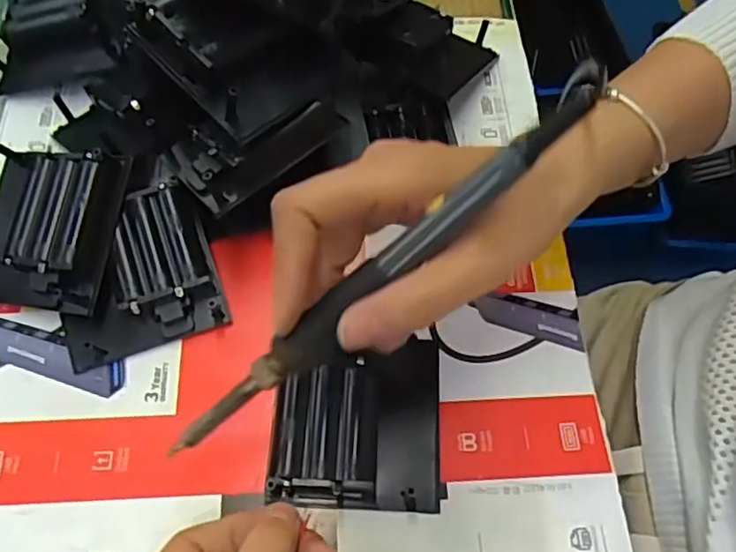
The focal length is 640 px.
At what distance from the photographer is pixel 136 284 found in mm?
305

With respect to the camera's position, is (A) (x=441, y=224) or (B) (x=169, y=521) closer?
(A) (x=441, y=224)

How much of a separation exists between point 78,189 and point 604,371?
32.8 cm

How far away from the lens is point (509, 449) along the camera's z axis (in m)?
0.295

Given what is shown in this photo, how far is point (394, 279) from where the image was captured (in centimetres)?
23.1

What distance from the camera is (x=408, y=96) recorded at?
1.187 feet

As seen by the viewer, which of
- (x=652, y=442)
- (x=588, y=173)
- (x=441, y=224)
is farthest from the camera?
(x=652, y=442)

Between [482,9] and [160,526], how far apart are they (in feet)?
1.206

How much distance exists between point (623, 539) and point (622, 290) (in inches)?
9.68

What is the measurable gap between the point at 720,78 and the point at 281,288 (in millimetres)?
240

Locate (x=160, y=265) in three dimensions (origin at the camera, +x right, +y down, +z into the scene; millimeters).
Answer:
(-100, -5, 307)

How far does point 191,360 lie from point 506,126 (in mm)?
225

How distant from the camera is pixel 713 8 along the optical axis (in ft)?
1.128

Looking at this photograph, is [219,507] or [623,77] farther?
[623,77]

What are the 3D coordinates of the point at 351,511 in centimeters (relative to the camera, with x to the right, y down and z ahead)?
(-0.7, 10.4, 28.2)

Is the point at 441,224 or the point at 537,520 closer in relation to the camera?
the point at 441,224

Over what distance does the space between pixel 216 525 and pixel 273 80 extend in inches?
7.89

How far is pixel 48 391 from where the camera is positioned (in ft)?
0.993

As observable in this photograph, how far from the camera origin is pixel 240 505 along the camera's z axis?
0.286 meters

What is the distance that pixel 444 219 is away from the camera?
226 mm

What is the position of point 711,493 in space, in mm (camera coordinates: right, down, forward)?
(160, 101, 297)

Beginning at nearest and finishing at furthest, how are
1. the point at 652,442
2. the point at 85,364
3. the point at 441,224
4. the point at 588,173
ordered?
the point at 441,224 → the point at 588,173 → the point at 85,364 → the point at 652,442

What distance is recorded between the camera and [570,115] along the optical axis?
8.71 inches
